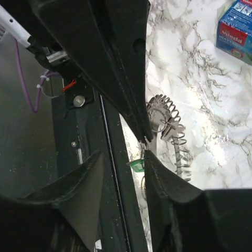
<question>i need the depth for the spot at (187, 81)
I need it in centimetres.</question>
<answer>Maybe 41.6 centimetres.</answer>
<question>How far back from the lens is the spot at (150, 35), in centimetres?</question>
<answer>Estimated at 48.1 centimetres.</answer>
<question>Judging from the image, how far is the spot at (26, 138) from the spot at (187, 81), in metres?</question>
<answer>About 0.397 metres.</answer>
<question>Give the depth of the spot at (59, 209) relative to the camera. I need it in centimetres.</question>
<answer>Its depth is about 6.0 centimetres.</answer>
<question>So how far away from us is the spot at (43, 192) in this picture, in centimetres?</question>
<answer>7.7 centimetres or so.</answer>
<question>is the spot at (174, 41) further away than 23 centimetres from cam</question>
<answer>yes</answer>
